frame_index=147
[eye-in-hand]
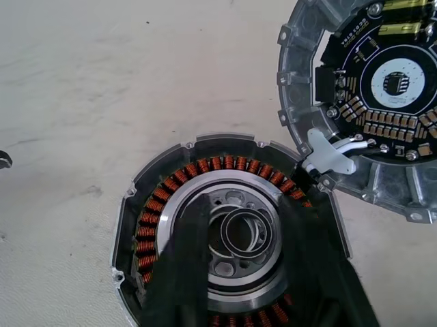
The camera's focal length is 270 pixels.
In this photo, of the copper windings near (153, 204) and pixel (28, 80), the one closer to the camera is the copper windings near (153, 204).
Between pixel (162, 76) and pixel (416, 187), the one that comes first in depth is pixel (416, 187).
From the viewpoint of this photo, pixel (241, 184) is 5 inches away.
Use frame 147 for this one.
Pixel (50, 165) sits 6 inches from the camera.
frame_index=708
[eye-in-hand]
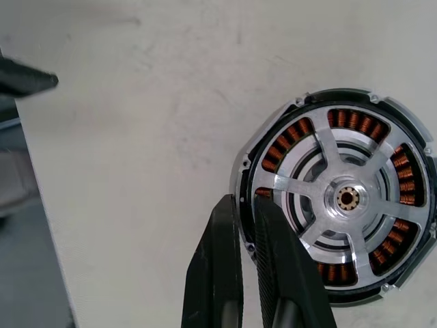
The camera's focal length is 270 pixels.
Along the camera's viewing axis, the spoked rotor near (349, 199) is 4 inches out.
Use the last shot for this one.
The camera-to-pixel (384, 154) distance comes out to 4 inches.
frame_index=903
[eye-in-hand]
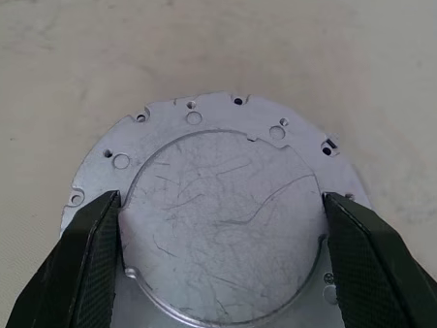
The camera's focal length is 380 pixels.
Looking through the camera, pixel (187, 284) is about 4 inches away.
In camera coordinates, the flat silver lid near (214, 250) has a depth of 4 inches.
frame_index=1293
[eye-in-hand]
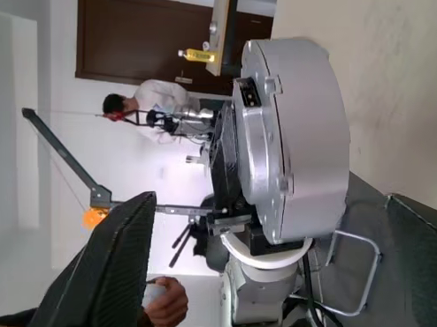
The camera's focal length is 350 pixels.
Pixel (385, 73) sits 10 inches from the camera.
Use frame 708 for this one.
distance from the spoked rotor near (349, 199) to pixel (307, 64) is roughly 6 inches
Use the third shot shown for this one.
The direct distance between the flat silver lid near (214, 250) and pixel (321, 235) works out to 1 inch.
